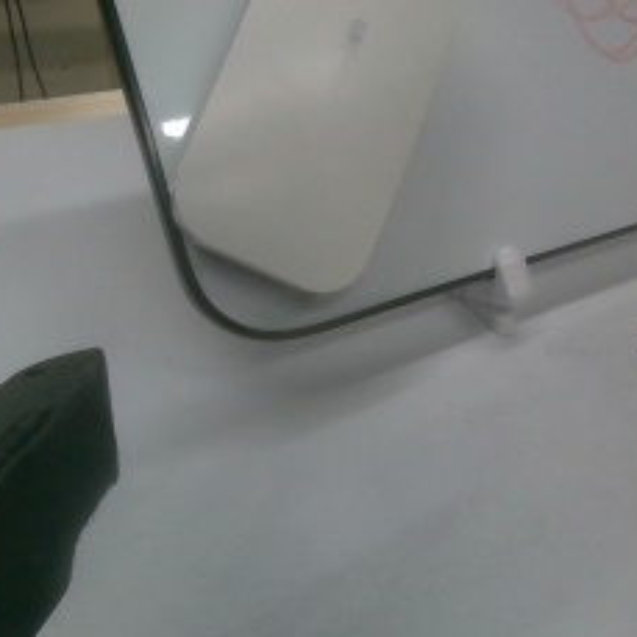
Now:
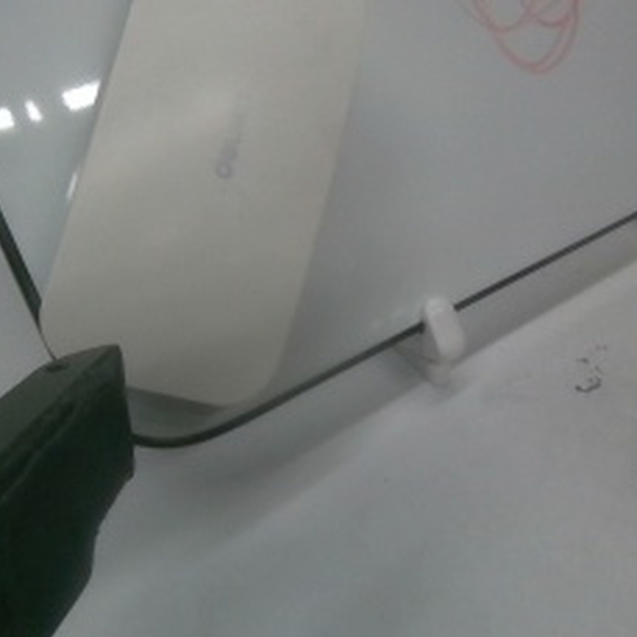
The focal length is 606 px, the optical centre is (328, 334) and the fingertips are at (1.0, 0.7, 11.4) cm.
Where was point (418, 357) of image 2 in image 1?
[486, 307]
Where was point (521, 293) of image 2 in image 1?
[589, 265]
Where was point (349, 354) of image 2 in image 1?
[424, 285]
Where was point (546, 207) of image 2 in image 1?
[616, 183]
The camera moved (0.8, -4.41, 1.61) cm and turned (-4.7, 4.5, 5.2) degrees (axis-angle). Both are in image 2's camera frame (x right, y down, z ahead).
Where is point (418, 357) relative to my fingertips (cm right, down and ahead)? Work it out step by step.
Same point in image 1: (486, 307)
Lens distortion: small
With the camera's turn undone = (486, 307) rotated by (4.7, -4.5, -5.2) degrees = (432, 246)
Parallax in y = 246 - 357 = -111 px
Pixels from centre = 246 - 334 = -88 px
Depth = (focal length * move down - pixels from centre * move ahead) / parallax = (606 * (-4.41) - (-88) * 1.61) / (-111) = (-2672.46 - (-141.68)) / (-111) = -2530.78 / (-111) = 22.8 cm
Right of the camera = (x - centre x) * depth / focal length = (418 - 328) * 22.8 / 606 = 3.4 cm
Down from the camera = (y - centre y) * depth / focal length = (357 - 334) * 22.8 / 606 = 0.9 cm
Offset = (right, down, depth) - fingertips = (3.4, 0.9, 22.8) - (1.0, 0.7, 11.4) = (2.4, 0.2, 11.4) cm
Would the fingertips close on that exact spot? no
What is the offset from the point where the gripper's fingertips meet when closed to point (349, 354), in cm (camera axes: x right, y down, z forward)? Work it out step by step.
Same point in image 1: (424, 285)
Lens distortion: small
With the camera's turn undone = (424, 285) rotated by (4.7, -4.5, -5.2) degrees = (369, 229)
Parallax in y = 229 - 354 = -125 px
Pixels from centre = 229 - 334 = -105 px
Depth = (focal length * move down - pixels from centre * move ahead) / parallax = (606 * (-4.41) - (-105) * 1.61) / (-125) = (-2672.46 - (-169.05)) / (-125) = -2503.41 / (-125) = 20.0 cm
Right of the camera = (x - centre x) * depth / focal length = (349 - 328) * 20.0 / 606 = 0.7 cm
Down from the camera = (y - centre y) * depth / focal length = (354 - 334) * 20.0 / 606 = 0.7 cm
Offset = (right, down, depth) - fingertips = (0.7, 0.7, 20.0) - (1.0, 0.7, 11.4) = (-0.3, 0.0, 8.6) cm
Would the fingertips close on that exact spot? no
